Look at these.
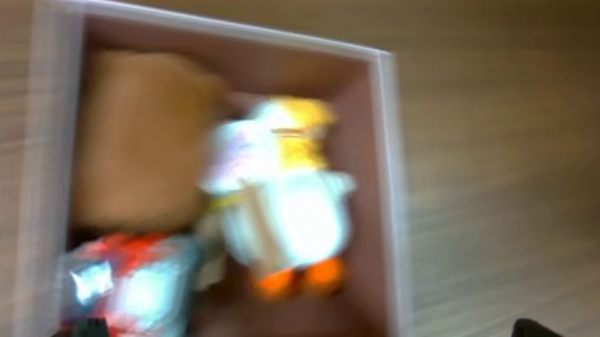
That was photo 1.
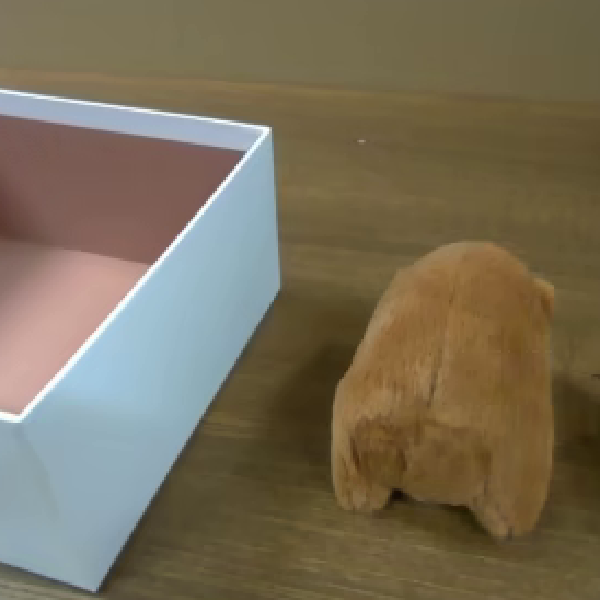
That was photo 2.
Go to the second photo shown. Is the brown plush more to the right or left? Right.
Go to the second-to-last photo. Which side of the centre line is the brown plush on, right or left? Left.
